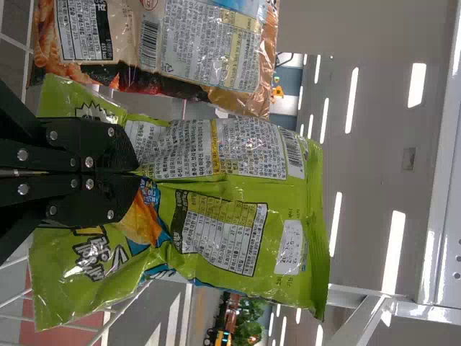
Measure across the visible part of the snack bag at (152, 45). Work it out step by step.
Actual size: about 19.2 cm
Edge pixels: (33, 32), (274, 60)
Apparent size = sqrt((274 - 33)^2 + (60 - 32)^2) = 243 px
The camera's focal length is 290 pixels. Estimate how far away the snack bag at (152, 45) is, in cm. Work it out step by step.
Distance from the camera = focal length * actual size / apparent size = 290 * 19.2 / 243 = 22.9 cm
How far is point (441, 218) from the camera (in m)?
0.259
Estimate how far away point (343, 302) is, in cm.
26.3
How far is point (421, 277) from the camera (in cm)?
26.1
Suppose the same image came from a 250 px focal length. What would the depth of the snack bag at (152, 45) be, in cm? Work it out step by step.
Distance from the camera = focal length * actual size / apparent size = 250 * 19.2 / 243 = 19.8 cm
